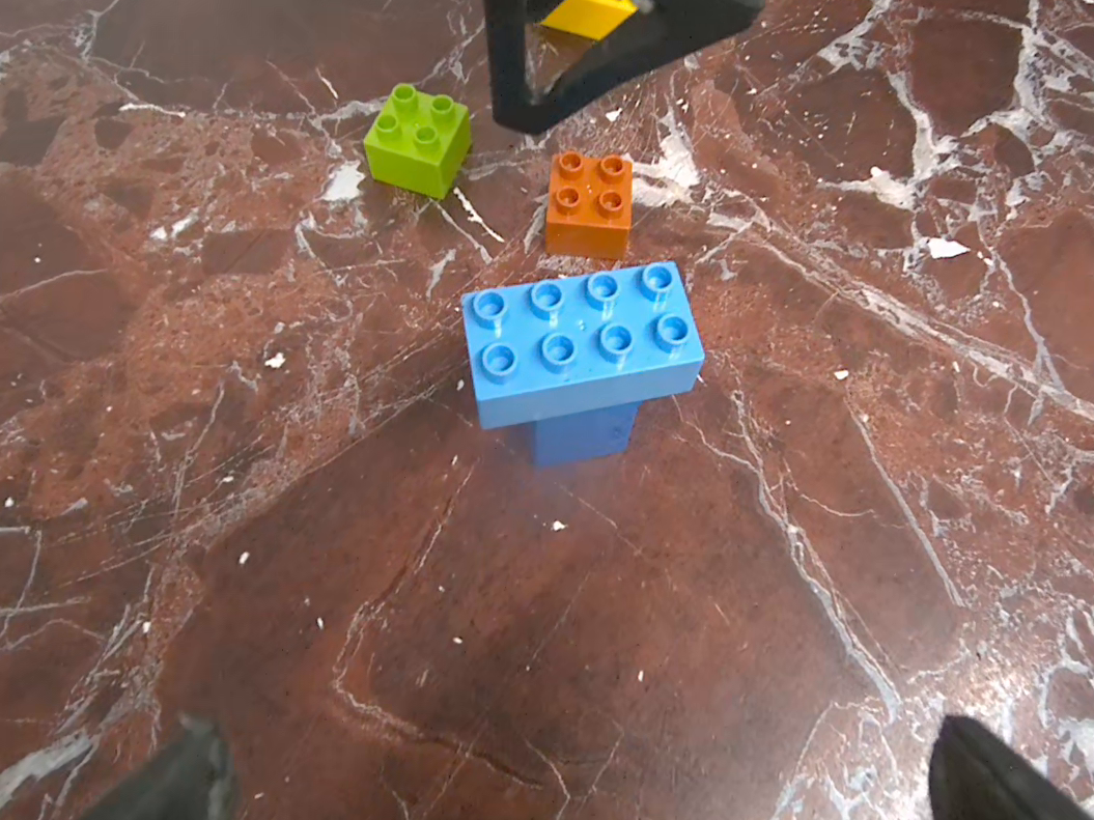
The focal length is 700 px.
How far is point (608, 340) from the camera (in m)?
0.19
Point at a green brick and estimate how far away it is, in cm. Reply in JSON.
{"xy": [420, 137], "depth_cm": 27.0}
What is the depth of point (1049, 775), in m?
0.20
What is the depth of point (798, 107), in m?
0.32
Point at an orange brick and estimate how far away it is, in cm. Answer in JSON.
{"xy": [586, 185], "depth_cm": 26.8}
